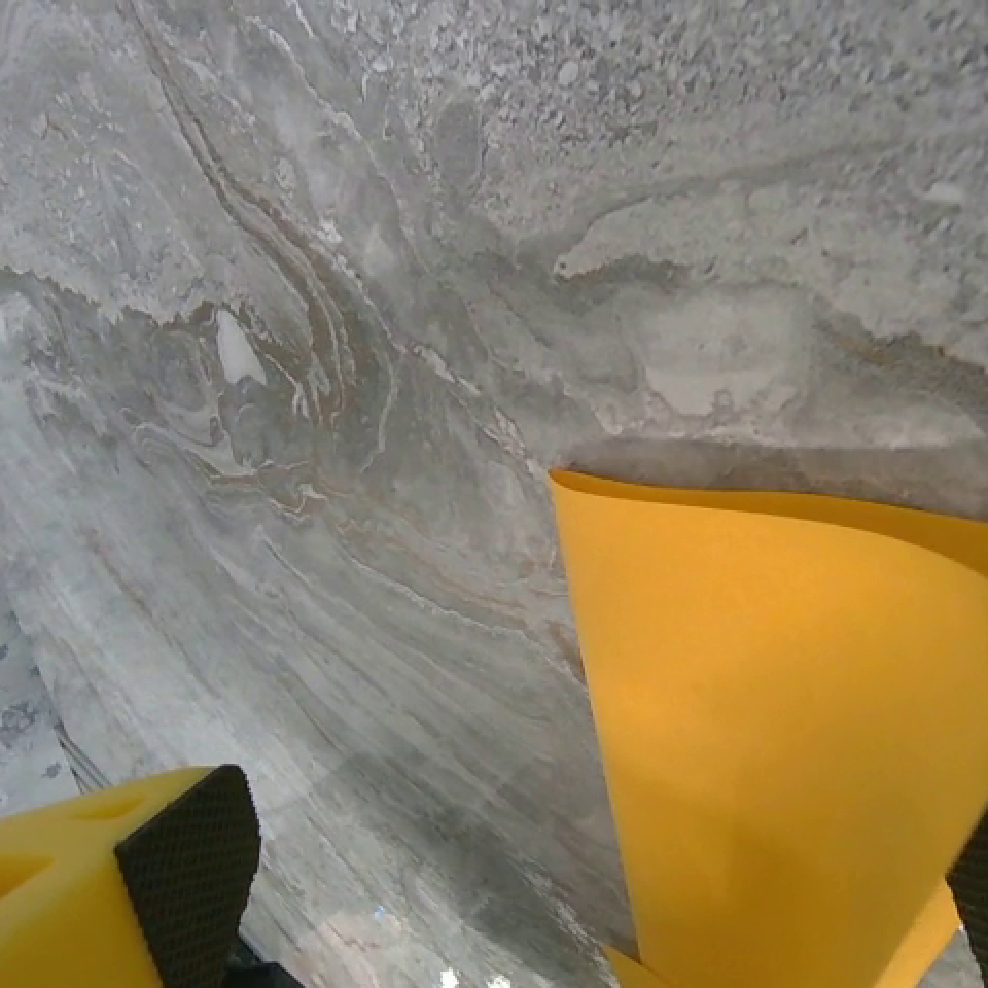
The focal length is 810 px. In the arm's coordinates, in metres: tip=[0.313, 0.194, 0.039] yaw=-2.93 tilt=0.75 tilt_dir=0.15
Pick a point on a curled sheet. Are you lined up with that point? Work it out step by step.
Curled sheet: at (795, 723)
Where the gripper would land if lowered straight down: (720, 701)
Offset right in the picture ≈ 0.012 m
Offset up in the picture ≈ 0.002 m
Picture right, in the arm's axes = (cos(yaw), sin(yaw)) = (cos(-2.93), sin(-2.93)) = (-0.978, -0.210)
Picture up, in the arm's axes = (-sin(yaw), cos(yaw)) = (0.210, -0.978)
Move = offset right × picture right + offset up × picture up = 0.012 × (-0.978, -0.210) + 0.002 × (0.210, -0.978) = (-0.011, -0.004) m
Goal = tip + move = (0.313, 0.194) + (-0.011, -0.004) = (0.302, 0.190) m
Distance to move = √((-0.011)² + (-0.004)²) = 0.012 m
Lined up (within 0.02 m)? 0.012 < 0.02, so yes
